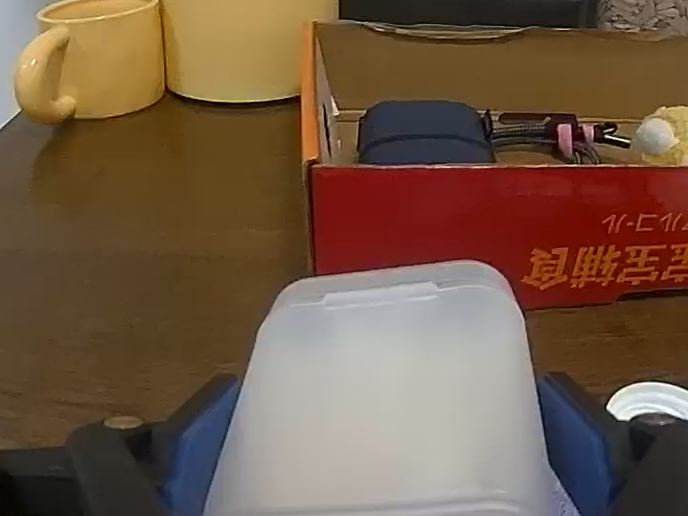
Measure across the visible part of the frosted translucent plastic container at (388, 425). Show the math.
True size: about 5.2 cm
Edges: (227, 431), (543, 430)
Size in pixels = sqrt((543 - 227)^2 + (431 - 430)^2) = 316 px
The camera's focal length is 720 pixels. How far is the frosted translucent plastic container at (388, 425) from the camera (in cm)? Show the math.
Distance from the camera = focal length * true size / size in pixels = 720 * 5.2 / 316 = 11.8 cm
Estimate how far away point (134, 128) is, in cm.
47.7
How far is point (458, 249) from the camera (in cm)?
28.0
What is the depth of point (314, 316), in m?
0.137
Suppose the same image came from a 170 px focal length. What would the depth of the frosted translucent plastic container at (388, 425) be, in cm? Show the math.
Distance from the camera = focal length * true size / size in pixels = 170 * 5.2 / 316 = 2.8 cm
